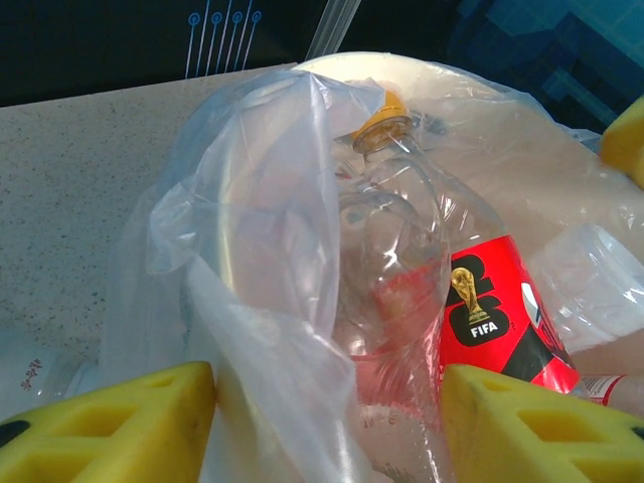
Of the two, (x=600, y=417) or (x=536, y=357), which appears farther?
(x=536, y=357)

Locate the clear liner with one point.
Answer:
(253, 211)

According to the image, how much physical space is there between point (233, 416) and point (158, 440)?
0.054ft

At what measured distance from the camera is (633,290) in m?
0.178

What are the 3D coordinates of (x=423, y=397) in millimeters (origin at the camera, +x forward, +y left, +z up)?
(153, -40, -62)

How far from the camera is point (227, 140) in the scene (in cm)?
10.2

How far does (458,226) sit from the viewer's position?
171 mm

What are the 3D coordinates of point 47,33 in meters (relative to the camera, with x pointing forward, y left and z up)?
(0.412, 0.291, 0.220)

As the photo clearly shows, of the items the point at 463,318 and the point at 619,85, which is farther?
the point at 619,85

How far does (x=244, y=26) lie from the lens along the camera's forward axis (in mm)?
591

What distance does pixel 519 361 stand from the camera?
0.470 ft

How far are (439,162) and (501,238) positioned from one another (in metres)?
0.070

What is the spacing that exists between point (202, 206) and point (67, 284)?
333 millimetres

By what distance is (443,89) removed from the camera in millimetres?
207

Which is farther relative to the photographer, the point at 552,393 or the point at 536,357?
the point at 536,357

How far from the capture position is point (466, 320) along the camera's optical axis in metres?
0.149

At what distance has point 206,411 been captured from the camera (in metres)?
0.089

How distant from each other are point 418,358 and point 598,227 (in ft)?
0.384
